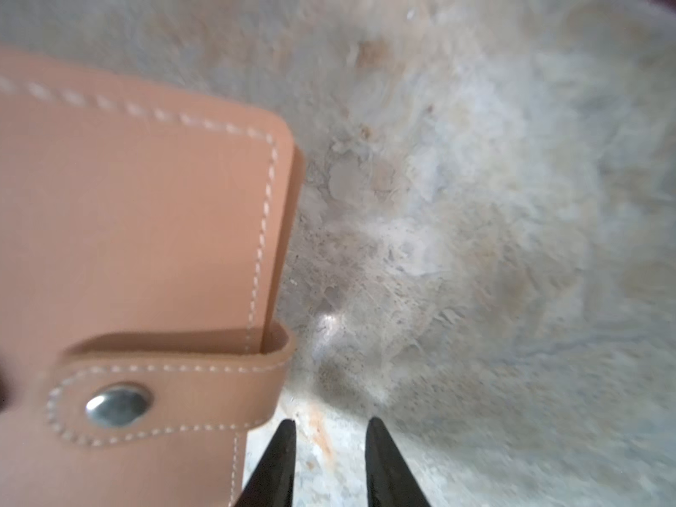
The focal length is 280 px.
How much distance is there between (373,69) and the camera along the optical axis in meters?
0.084

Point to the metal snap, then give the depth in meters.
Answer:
(117,406), 0.052 meters

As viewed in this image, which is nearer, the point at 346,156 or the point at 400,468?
the point at 400,468

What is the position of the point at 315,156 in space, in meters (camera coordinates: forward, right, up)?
(0.092, -0.007, 0.028)

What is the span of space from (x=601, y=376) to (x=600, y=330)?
0.044 ft

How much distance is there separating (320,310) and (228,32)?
0.288 feet

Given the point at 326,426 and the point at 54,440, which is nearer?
the point at 54,440

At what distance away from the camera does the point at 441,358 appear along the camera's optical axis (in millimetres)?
92

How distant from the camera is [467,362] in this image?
9.1 cm

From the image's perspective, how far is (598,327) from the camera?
8.1 centimetres

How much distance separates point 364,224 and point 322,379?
0.055 m

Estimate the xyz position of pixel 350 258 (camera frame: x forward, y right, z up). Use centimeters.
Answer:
(9.4, 0.4, -0.2)

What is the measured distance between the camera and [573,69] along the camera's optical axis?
0.241 ft

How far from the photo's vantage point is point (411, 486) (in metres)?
0.063

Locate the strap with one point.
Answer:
(197, 381)

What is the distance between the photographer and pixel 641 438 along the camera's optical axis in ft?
0.274

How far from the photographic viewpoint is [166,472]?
2.54 inches

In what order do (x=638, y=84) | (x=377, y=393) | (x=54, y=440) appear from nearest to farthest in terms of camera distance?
(x=54, y=440), (x=638, y=84), (x=377, y=393)

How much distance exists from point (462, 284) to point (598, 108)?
0.050 metres
